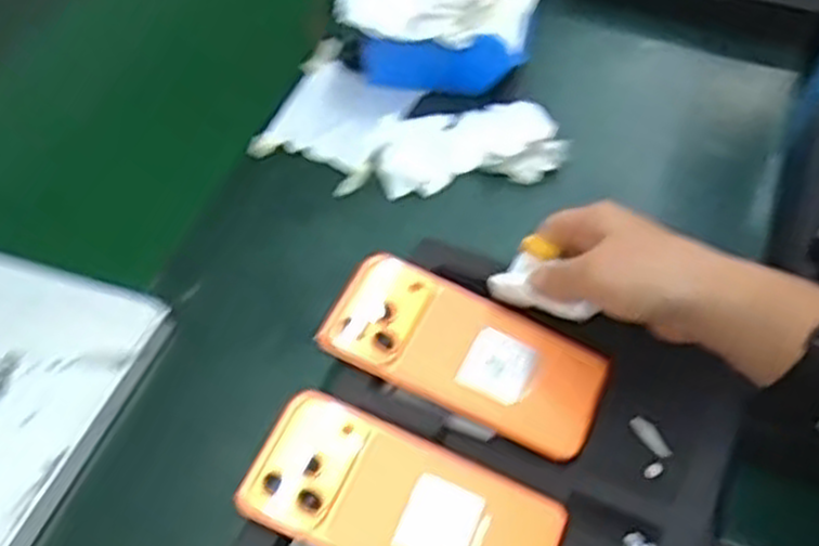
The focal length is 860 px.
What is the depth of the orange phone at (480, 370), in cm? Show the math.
Edges: (340, 294), (594, 416)
Physical size across the line of sight ≈ 16.9 cm
Size in pixels = √((594 - 340)² + (416 - 294)²) = 282 px
Distance from the camera = focal length × physical size / size in pixels = 860 × 16.9 / 282 = 51.5 cm
